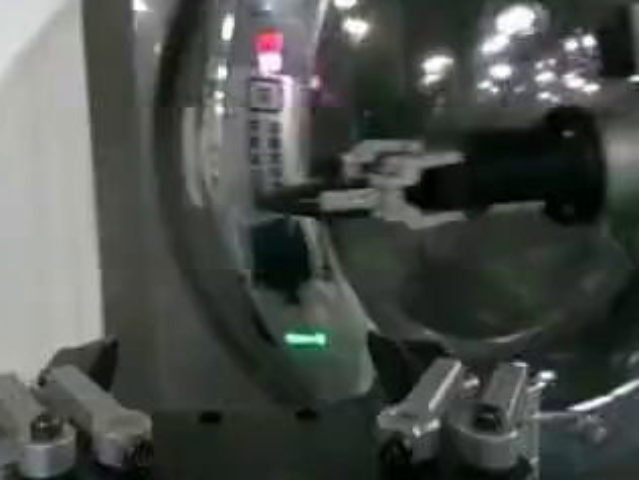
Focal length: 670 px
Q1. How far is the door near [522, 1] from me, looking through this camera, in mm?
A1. About 543mm

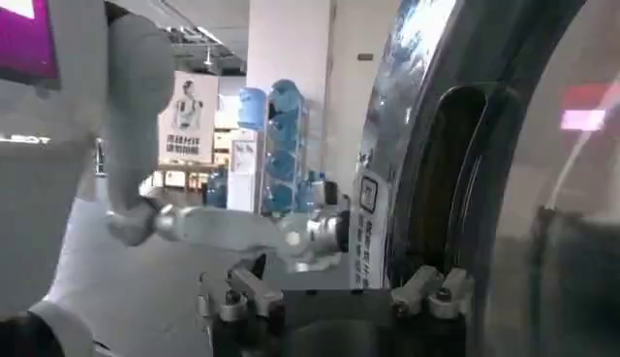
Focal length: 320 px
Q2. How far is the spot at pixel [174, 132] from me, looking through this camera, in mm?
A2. About 3359mm

